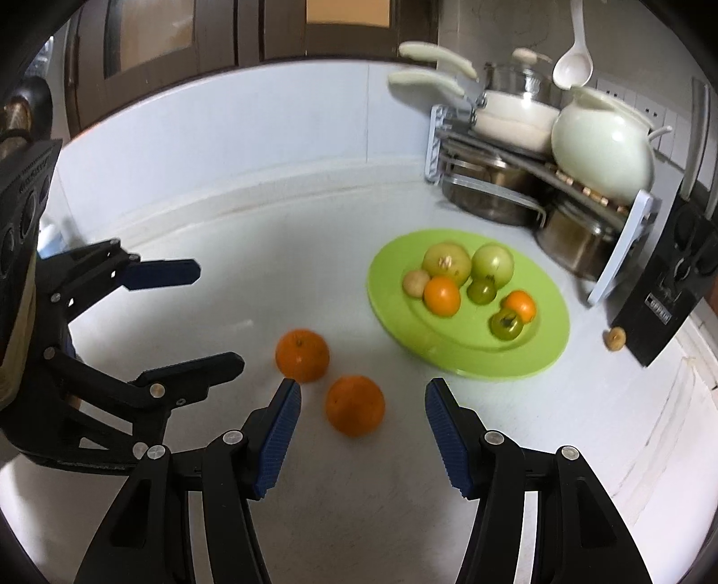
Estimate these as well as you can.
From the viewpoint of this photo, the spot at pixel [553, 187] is 0.328 m away.
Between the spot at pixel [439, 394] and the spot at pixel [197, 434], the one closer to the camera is the spot at pixel [439, 394].
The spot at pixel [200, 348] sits 0.228 m from the camera.
